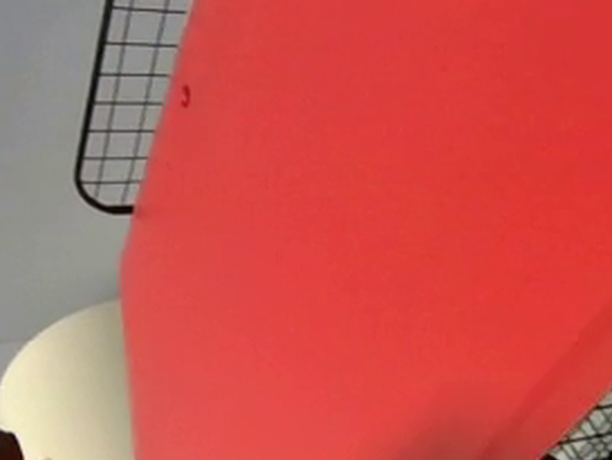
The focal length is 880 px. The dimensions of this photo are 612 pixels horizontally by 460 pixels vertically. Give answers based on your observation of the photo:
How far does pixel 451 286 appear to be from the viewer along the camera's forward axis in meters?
0.145

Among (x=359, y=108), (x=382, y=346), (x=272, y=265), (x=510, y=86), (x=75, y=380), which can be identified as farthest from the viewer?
(x=75, y=380)

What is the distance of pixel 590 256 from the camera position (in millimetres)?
114

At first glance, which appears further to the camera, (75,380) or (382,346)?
(75,380)

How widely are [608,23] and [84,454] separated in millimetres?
476

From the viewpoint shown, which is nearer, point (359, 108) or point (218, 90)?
point (359, 108)

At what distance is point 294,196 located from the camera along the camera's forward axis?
219 mm

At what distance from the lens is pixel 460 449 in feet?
0.441

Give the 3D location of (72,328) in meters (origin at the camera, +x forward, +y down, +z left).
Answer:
(0.608, 0.069, 0.163)

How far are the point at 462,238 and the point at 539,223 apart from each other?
0.020 m

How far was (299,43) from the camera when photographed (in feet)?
0.750

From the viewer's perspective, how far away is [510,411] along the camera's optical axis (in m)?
0.125

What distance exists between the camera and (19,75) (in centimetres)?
69.8

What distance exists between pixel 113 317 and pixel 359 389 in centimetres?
47.0

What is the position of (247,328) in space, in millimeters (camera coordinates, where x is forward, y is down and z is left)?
(241, 27, 16)

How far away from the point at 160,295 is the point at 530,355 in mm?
244

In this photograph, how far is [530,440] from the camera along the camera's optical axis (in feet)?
0.393

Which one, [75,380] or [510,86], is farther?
[75,380]

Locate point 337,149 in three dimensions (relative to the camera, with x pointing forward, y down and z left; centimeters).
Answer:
(19.7, -1.7, -0.7)

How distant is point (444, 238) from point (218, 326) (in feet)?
0.436

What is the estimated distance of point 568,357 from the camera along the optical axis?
11.5 cm

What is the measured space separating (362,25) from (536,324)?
0.092m

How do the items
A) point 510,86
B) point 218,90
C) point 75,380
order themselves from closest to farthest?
point 510,86 → point 218,90 → point 75,380
